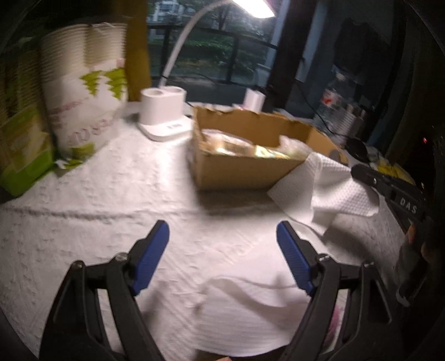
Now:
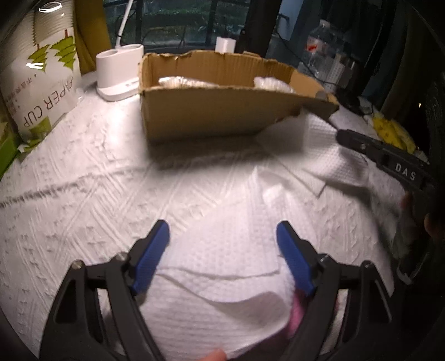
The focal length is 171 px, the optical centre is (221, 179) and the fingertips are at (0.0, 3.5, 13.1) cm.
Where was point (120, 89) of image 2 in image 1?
[163, 130]
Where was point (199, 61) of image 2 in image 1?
[237, 119]
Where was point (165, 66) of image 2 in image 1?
[209, 119]
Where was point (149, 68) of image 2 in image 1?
[196, 120]
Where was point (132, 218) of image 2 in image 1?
[188, 251]
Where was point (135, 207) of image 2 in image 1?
[190, 243]
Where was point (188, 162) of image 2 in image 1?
[231, 211]
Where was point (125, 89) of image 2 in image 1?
[169, 131]
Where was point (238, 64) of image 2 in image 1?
[269, 123]
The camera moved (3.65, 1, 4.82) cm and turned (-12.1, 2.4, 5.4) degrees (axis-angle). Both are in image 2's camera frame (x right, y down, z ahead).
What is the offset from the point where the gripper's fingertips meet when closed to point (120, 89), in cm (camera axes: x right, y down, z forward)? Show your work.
In image 1: (163, 130)
Lens distortion: too large to triangulate
Depth ≈ 21.2 cm
Right of the camera ≈ -16.4 cm
Down from the camera ≈ -14.6 cm
From the fingertips = (right, down, depth) - fingertips = (-16.4, -14.6, 21.2) - (0.0, 3.5, 13.1) = (-16.4, -18.1, 8.1) cm
Is that point where the fingertips would close? no
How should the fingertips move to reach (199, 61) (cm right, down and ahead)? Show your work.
In image 1: (237, 119)
Lens distortion: too large to triangulate
Depth ≈ 20.5 cm
Right of the camera ≈ -3.2 cm
Down from the camera ≈ -17.2 cm
From the fingertips = (right, down, depth) - fingertips = (-3.2, -17.2, 20.5) - (0.0, 3.5, 13.1) = (-3.2, -20.7, 7.4) cm
Is that point where the fingertips would close? no
